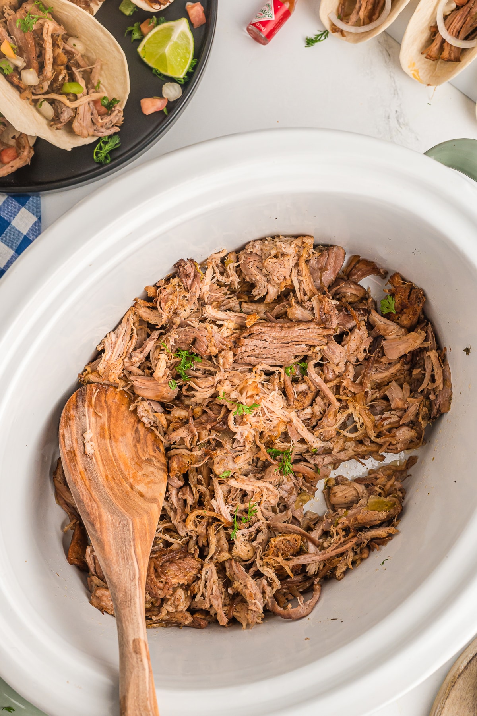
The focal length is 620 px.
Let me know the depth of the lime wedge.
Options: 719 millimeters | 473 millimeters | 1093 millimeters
473 millimeters

